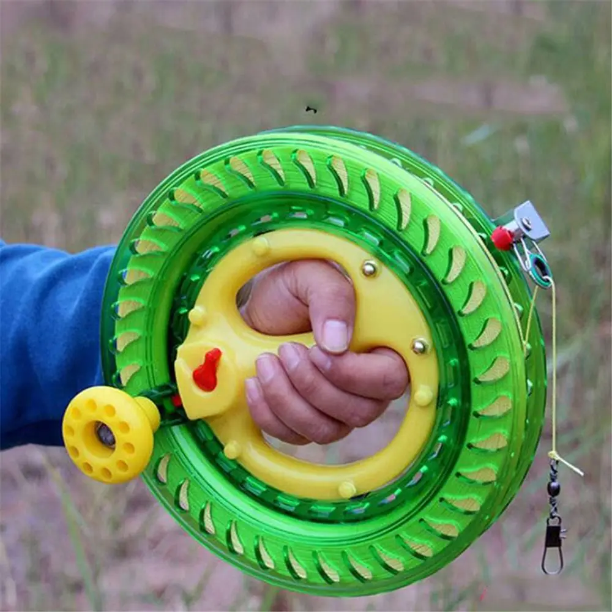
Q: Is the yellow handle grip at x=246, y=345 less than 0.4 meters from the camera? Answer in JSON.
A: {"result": false}
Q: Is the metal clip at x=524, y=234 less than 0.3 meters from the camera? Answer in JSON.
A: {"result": false}
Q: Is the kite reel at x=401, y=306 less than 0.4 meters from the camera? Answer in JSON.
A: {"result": false}
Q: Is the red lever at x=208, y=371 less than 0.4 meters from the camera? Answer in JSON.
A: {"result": false}
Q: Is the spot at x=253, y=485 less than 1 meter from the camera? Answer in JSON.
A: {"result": true}
